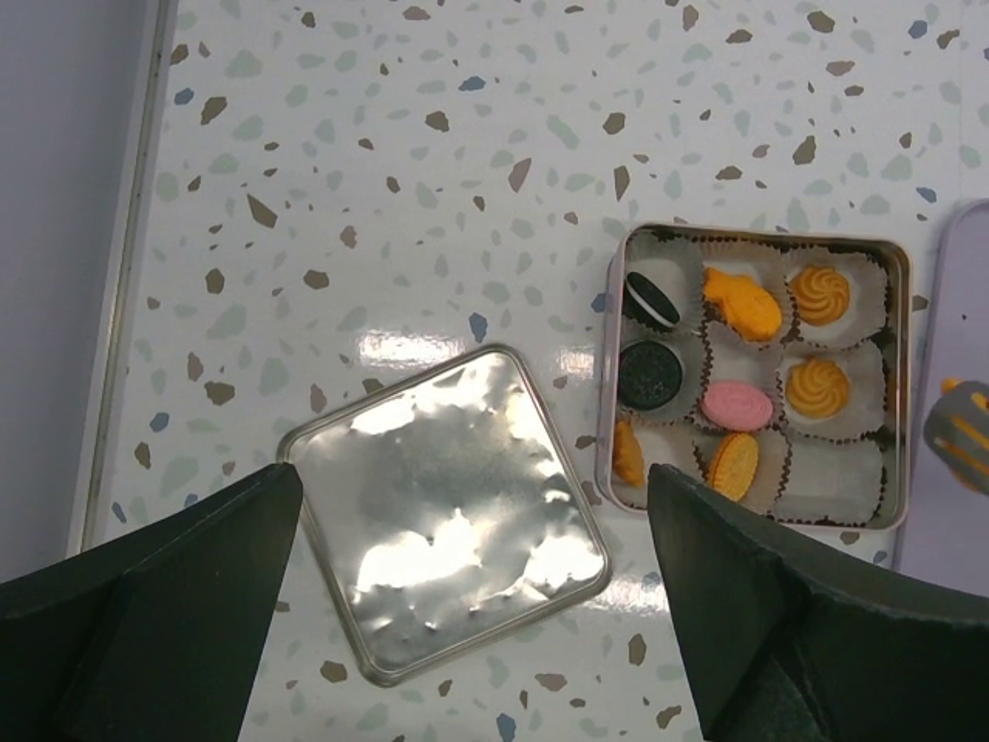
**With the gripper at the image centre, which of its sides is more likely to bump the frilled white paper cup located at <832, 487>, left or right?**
right

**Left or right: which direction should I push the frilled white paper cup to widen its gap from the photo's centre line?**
right

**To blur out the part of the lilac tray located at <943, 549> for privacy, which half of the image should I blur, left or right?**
right

